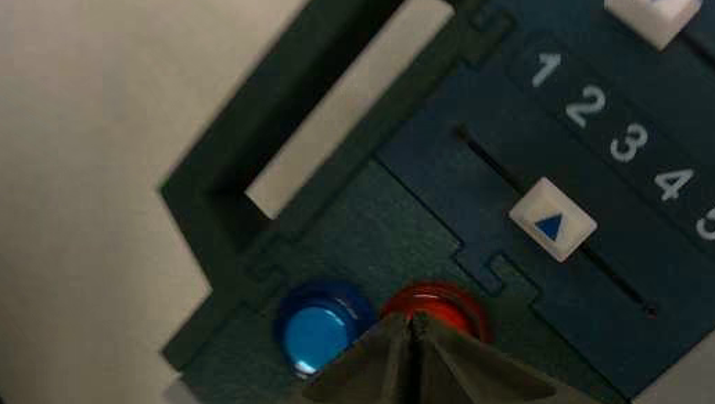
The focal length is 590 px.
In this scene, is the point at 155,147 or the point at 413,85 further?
the point at 155,147

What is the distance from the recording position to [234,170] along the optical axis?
192mm

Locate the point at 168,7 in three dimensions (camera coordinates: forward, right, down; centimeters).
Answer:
(28.8, -9.0, -9.3)

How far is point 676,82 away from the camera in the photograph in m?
0.149

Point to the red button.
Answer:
(437,302)

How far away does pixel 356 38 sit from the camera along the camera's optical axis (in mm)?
184

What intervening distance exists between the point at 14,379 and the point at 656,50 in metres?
0.345

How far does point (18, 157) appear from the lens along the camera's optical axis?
0.317 metres

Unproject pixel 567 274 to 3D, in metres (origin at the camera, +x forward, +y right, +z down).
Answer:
(0.158, 0.057, 0.020)

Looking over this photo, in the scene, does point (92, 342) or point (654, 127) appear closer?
point (654, 127)

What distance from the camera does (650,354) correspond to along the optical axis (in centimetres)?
15.3

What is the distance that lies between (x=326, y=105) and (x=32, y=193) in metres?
0.169

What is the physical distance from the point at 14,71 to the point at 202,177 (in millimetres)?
192

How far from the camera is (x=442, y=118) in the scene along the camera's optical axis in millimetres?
167

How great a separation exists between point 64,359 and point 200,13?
194 mm

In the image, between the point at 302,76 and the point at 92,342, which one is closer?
the point at 302,76

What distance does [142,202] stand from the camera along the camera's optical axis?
0.969 feet

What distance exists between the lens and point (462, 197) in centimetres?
16.6
